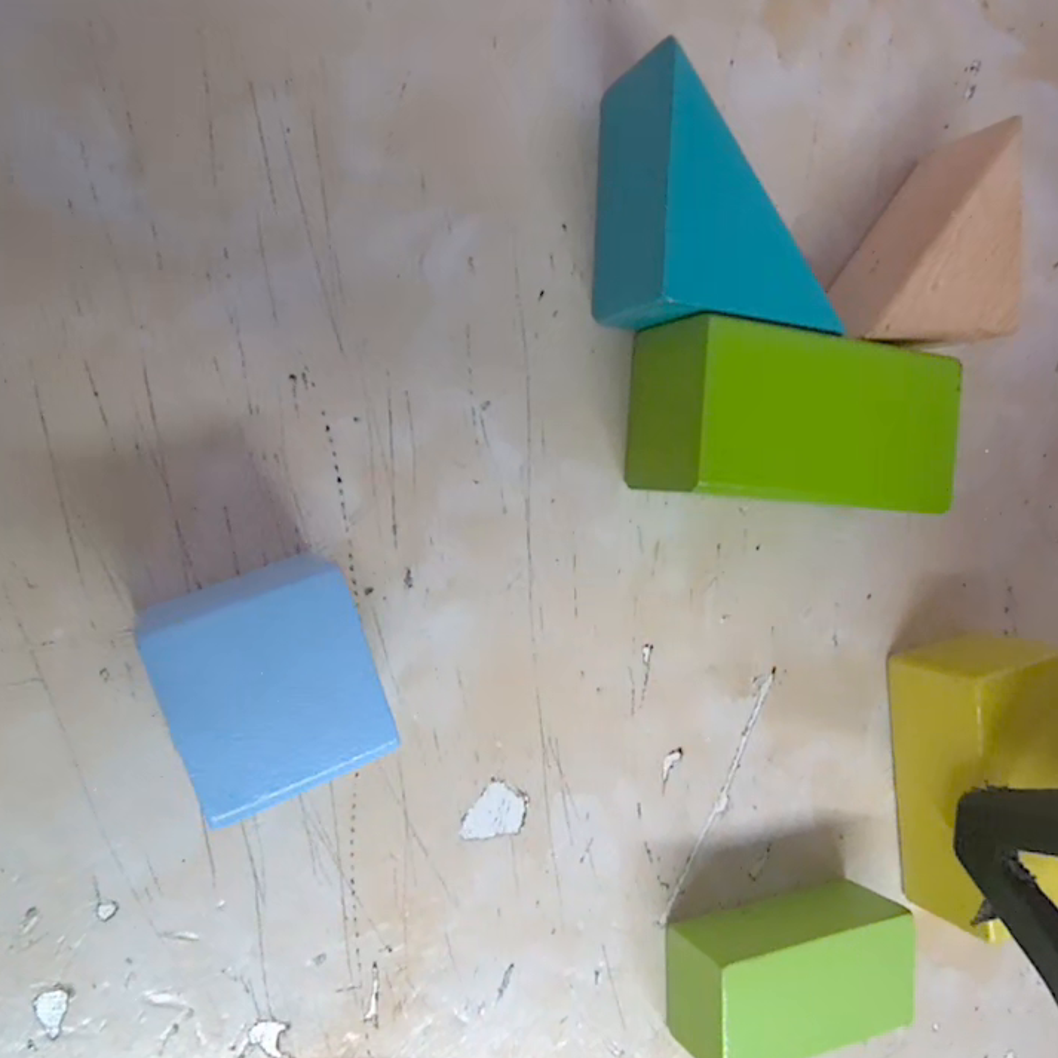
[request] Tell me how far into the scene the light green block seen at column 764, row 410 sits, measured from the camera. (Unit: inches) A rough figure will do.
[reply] Approx. 7in
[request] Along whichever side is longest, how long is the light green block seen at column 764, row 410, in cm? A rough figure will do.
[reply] Approx. 7cm
